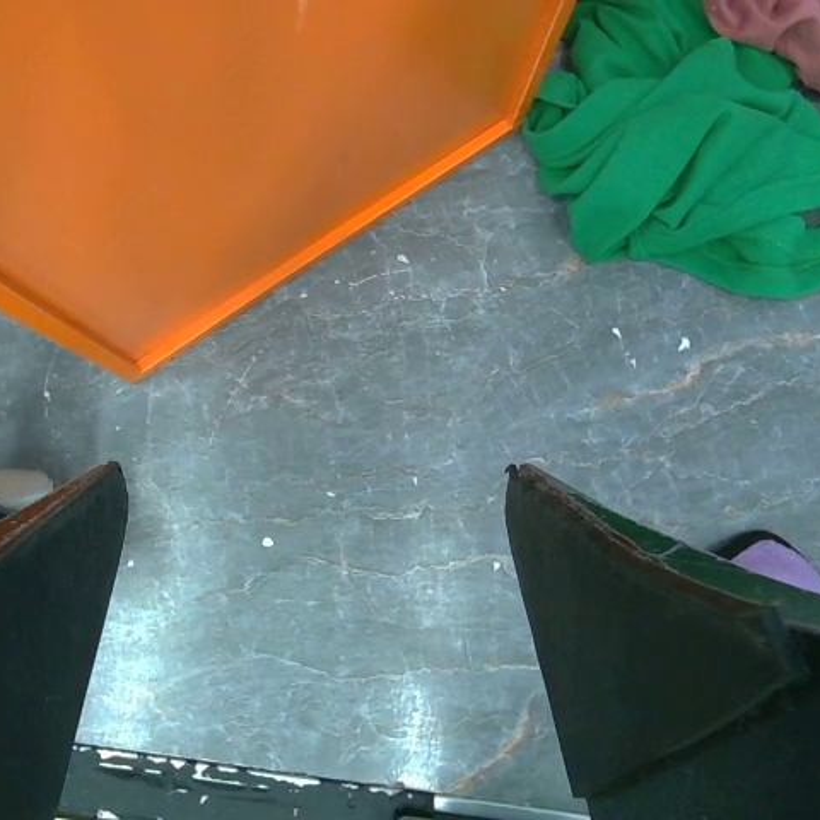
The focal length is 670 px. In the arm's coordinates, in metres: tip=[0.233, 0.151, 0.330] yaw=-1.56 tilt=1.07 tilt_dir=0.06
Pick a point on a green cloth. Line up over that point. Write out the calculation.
Green cloth: at (697, 137)
Going straight down, the gripper lands at: (350, 517)
Offset right in the picture: about 0.211 m
Offset up in the picture: about 0.222 m
Picture right, in the arm's axes = (cos(yaw), sin(yaw)) = (cos(-1.56), sin(-1.56)) = (0.011, -1.000)
Picture up, in the arm's axes = (-sin(yaw), cos(yaw)) = (1.000, 0.011)
Move = offset right * picture right + offset up * picture up = 0.211 * (0.011, -1.000) + 0.222 * (1.000, 0.011) = (0.224, -0.209) m
New position = tip + move = (0.233, 0.151) + (0.224, -0.209) = (0.457, -0.058) m
Distance to move = sqrt(0.224^2 + (-0.209)^2) = 0.306 m
Already lined up (within 0.02 m)? 0.306 >= 0.02, so no
